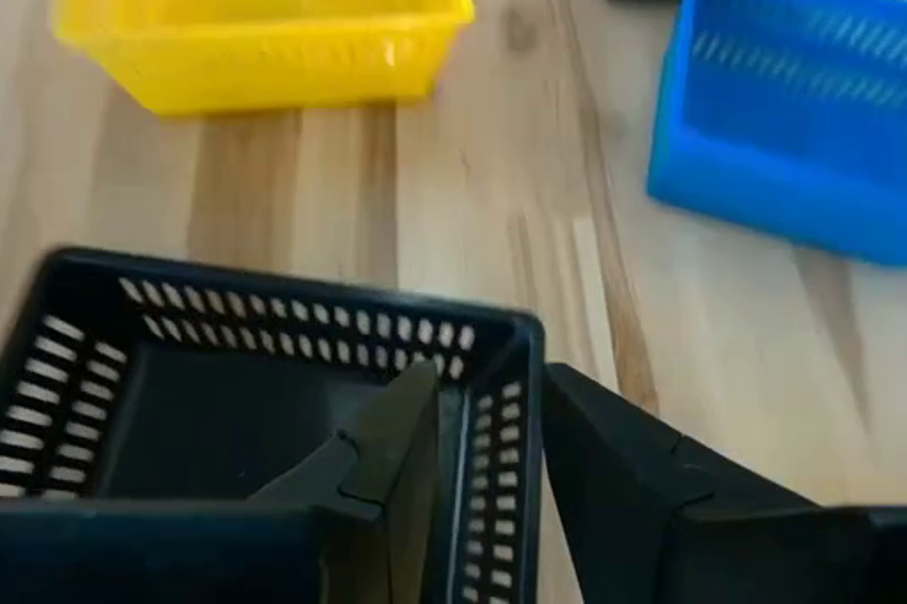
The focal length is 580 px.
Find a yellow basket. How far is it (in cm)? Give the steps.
Position in the image: (217, 38)
Edges: (64, 40), (450, 40)
Span in pixels = 450 - 64 = 386 px
Actual span ≈ 14.3 cm
Distance = focal length × actual span / span in pixels = 580 × 14.3 / 386 = 21.5 cm
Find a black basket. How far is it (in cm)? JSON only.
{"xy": [185, 372], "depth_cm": 21.9}
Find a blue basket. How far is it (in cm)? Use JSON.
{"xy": [829, 144], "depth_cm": 30.1}
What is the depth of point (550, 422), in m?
0.096
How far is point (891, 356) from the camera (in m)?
0.258
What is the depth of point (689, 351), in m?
0.249
